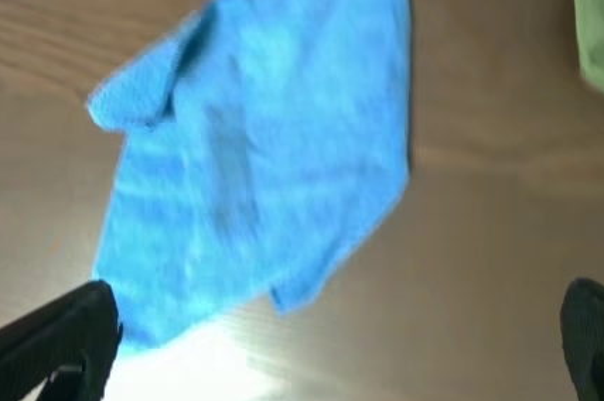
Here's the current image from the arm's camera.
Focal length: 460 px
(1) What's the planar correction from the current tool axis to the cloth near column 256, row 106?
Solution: Left: 5.8 centimeters, down: 4.1 centimeters
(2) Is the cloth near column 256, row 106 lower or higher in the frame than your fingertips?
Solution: Higher
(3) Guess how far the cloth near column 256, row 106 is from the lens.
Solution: 34.0 centimeters
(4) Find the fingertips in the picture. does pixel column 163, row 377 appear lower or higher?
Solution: Lower
